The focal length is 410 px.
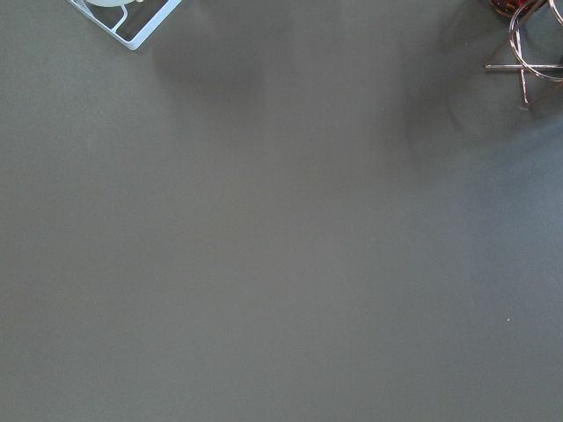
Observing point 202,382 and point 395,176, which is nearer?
point 202,382

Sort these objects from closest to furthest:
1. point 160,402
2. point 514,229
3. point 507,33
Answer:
point 160,402 → point 514,229 → point 507,33

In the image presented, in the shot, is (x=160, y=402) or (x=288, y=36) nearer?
(x=160, y=402)

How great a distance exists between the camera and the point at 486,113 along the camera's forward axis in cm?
41.7

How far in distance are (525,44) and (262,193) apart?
0.320 meters

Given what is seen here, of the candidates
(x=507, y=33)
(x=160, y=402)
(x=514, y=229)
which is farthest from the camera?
(x=507, y=33)

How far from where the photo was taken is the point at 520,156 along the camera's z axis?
1.343 ft

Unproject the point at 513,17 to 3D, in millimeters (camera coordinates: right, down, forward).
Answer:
(242, -206, 426)

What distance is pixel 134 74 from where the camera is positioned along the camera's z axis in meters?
0.428

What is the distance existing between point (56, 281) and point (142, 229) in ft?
0.312

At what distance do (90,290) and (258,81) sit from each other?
0.874 ft

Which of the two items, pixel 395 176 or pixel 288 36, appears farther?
pixel 288 36

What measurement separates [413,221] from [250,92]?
0.689ft

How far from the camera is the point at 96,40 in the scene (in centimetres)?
43.5

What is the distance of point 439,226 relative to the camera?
1.307 ft

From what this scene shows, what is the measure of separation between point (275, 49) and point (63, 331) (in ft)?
1.149

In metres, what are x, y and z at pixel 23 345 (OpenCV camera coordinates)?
(-0.243, 0.124, 0.383)

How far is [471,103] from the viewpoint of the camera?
0.419m

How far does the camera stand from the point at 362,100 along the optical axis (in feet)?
1.380

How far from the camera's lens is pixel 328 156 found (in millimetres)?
411

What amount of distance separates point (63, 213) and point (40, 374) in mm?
153

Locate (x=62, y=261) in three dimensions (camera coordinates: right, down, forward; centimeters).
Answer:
(-21.3, 4.7, 39.6)

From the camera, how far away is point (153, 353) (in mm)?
380
